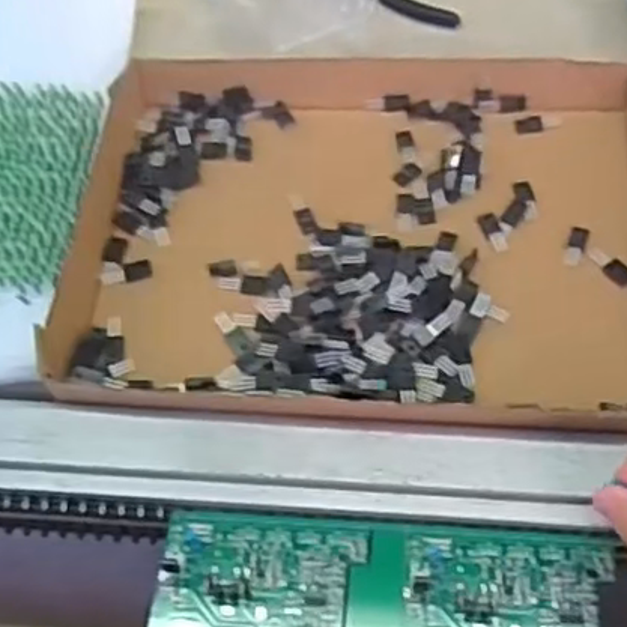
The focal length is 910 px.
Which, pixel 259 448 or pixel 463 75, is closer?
pixel 259 448

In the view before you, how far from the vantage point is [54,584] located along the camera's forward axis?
21.46 inches

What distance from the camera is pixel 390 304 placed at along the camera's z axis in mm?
483

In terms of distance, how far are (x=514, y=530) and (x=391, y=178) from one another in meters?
0.225

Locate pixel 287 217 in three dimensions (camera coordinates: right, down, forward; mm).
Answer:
(-14, -55, 530)

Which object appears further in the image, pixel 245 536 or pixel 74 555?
pixel 74 555

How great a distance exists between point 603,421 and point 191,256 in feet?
0.792

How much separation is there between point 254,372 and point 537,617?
0.183 meters

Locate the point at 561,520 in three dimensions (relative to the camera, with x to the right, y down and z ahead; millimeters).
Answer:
(114, 95, 408)

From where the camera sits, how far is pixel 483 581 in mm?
396

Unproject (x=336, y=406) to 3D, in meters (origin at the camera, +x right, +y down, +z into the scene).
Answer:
(0.011, 0.046, 0.440)

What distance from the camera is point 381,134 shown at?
21.97 inches

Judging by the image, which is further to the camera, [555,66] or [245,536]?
[555,66]

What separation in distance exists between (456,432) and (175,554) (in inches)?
5.68

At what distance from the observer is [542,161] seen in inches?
21.21

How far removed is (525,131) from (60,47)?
30.6 cm

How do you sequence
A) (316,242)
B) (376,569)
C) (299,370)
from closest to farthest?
(376,569) < (299,370) < (316,242)

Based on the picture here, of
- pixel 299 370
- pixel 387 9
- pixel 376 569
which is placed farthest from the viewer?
pixel 387 9

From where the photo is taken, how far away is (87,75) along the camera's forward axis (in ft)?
1.959

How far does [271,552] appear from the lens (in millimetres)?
411

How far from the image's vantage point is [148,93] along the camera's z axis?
0.580m

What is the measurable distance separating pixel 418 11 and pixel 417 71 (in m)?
0.059

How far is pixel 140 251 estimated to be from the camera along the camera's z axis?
525 millimetres
